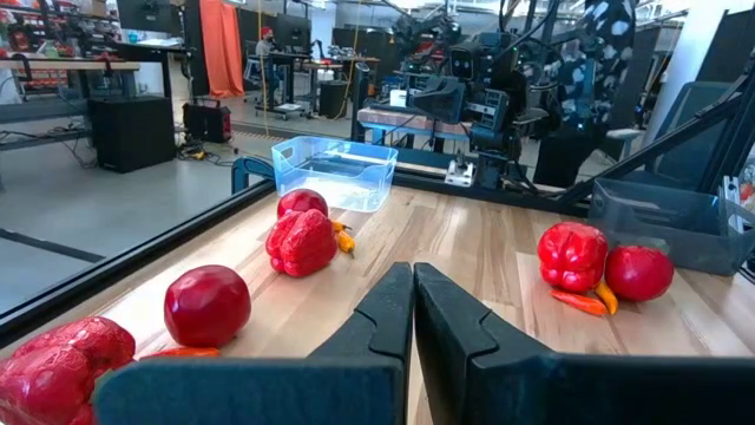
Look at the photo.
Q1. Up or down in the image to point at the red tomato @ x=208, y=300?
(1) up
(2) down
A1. 2

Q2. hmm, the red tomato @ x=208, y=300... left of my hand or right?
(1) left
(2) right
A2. 1

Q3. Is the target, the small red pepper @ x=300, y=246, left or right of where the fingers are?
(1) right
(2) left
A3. 2

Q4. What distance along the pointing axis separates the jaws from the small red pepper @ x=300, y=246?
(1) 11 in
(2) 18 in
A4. 1

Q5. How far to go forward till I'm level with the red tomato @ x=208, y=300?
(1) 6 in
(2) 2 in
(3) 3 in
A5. 1

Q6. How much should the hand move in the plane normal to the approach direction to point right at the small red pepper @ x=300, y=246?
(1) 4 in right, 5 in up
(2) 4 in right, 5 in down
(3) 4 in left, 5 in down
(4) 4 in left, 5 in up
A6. 3

